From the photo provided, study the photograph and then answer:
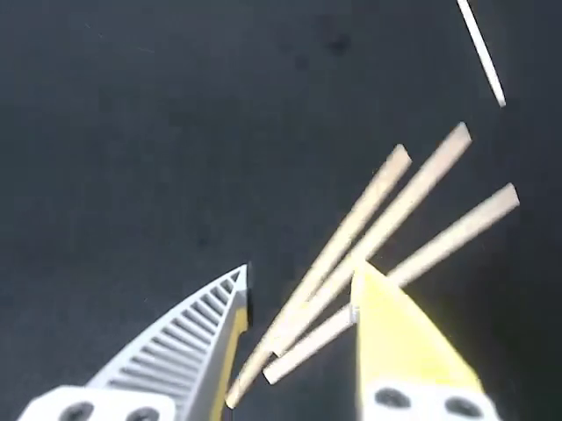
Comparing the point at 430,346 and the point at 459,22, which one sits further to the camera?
the point at 459,22

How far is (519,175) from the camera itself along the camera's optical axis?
0.262m

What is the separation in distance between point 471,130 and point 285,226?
0.143 m

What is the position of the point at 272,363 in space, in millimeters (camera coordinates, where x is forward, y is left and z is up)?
(231, 4, -89)

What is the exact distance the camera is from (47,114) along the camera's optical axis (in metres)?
0.272

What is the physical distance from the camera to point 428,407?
73mm

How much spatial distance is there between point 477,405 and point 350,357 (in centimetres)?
16.5

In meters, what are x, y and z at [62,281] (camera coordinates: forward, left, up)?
(0.245, 0.133, -0.043)

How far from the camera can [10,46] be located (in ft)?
0.946

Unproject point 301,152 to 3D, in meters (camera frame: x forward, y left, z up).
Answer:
(0.268, -0.015, 0.040)

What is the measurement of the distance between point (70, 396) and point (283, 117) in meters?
0.229

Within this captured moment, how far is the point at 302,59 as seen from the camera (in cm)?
28.7

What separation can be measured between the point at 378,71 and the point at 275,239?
14.3 cm

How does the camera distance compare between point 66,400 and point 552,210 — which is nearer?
point 66,400

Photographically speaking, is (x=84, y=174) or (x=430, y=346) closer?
(x=430, y=346)

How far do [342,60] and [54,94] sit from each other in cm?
20.4

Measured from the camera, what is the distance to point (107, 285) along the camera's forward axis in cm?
24.4

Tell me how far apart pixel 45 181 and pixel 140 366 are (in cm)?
22.1

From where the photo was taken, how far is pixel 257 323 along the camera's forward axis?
23.9 cm

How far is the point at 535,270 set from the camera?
0.244 meters

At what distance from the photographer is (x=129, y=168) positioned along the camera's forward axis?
263 millimetres
